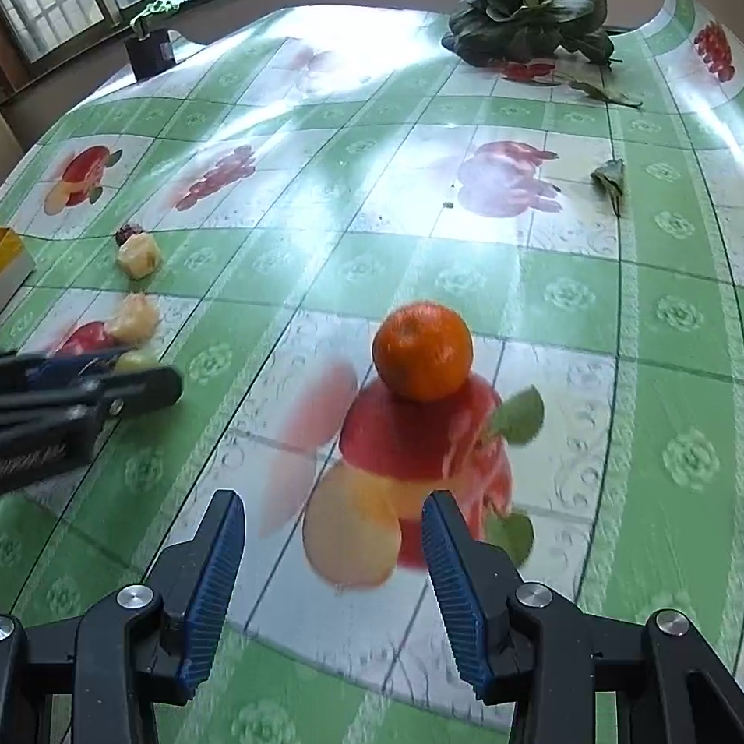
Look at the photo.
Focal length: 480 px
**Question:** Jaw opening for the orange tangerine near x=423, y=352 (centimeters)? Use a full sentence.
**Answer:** For the orange tangerine near x=423, y=352, the width is 3.5 cm.

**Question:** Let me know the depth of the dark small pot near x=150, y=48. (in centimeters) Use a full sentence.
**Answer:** From where the picture was taken, the dark small pot near x=150, y=48 is about 46.5 cm away.

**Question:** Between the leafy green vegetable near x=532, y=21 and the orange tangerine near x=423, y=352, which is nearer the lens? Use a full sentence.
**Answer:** Of the orange tangerine near x=423, y=352 and the leafy green vegetable near x=532, y=21, the camera is closer to the orange tangerine.

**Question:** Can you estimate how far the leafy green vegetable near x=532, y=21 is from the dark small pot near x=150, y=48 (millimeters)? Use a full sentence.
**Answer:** Between the dark small pot near x=150, y=48 and the leafy green vegetable near x=532, y=21, the distance is 442 mm.

